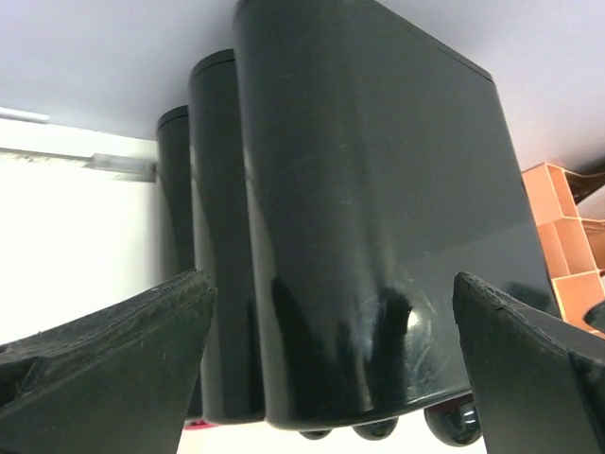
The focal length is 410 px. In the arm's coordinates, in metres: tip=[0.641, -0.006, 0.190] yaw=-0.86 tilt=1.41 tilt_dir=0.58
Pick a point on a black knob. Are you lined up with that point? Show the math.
Black knob: pixel (451, 416)
Spot straight below the gripper: (330, 278)
Offset right in the picture ≈ 0.088 m
Offset up in the picture ≈ -0.042 m
Picture right, in the arm's axes = (cos(yaw), sin(yaw)) = (cos(-0.86), sin(-0.86)) = (0.652, -0.758)
Picture up, in the arm's axes = (-sin(yaw), cos(yaw)) = (0.758, 0.652)
Move = offset right · picture right + offset up · picture up = 0.088 · (0.652, -0.758) + (-0.042) · (0.758, 0.652) = (0.026, -0.094) m
Goal = tip + move = (0.641, -0.006) + (0.026, -0.094) = (0.667, -0.100) m
Distance to move = √(0.026² + (-0.094)²) = 0.098 m
Lined up (within 0.02 m)? 0.098 ≥ 0.02, so no
